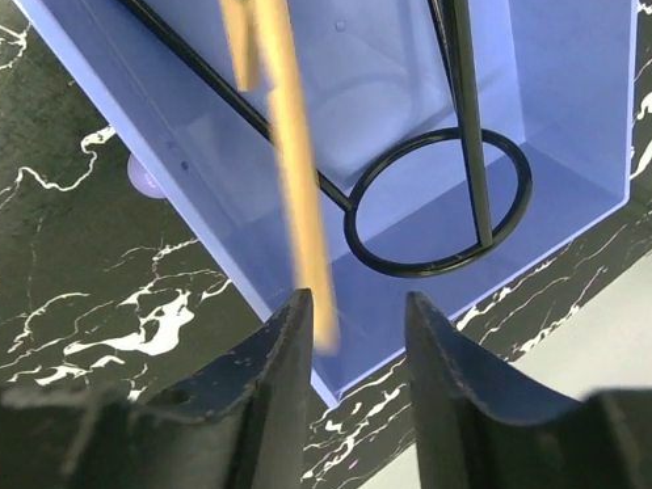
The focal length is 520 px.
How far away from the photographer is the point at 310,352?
129 millimetres

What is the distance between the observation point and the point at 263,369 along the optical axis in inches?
3.41

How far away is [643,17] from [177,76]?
0.840ft

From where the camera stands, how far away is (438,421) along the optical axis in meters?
0.075

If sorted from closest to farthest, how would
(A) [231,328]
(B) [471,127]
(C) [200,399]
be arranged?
(C) [200,399] < (B) [471,127] < (A) [231,328]

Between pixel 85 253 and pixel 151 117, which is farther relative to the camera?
pixel 85 253

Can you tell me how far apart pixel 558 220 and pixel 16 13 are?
8.88 inches

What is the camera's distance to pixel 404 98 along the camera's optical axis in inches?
9.07

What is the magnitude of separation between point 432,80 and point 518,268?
0.094 m

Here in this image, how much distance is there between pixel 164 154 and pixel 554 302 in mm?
350

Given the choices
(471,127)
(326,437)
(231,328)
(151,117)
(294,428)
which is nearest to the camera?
(294,428)

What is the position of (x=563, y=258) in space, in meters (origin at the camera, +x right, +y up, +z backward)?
(0.177, -0.011, -0.371)

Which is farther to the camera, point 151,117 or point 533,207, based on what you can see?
point 533,207

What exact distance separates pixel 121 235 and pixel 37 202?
0.033 meters

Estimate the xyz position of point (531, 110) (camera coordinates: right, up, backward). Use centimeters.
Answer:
(10.6, 6.9, -25.5)

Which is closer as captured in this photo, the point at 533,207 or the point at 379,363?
the point at 379,363

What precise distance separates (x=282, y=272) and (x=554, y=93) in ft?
0.509

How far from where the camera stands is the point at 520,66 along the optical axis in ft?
0.798

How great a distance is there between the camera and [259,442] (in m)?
0.070

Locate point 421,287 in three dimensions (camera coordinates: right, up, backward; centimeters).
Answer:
(4.5, -2.0, -23.7)

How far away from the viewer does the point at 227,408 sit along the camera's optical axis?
0.064 m

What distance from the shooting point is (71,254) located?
0.704 feet

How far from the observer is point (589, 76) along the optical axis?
0.203m
